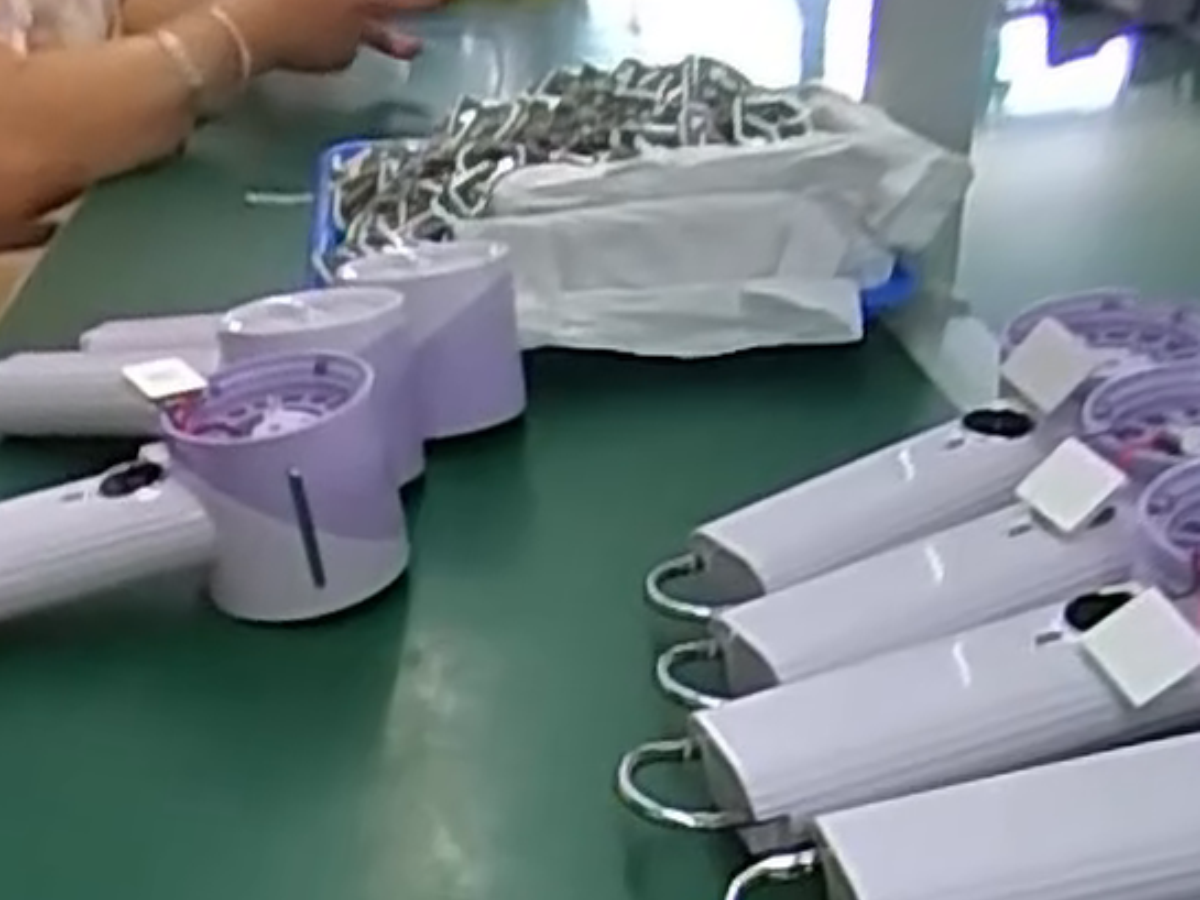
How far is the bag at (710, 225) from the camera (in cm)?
62.7
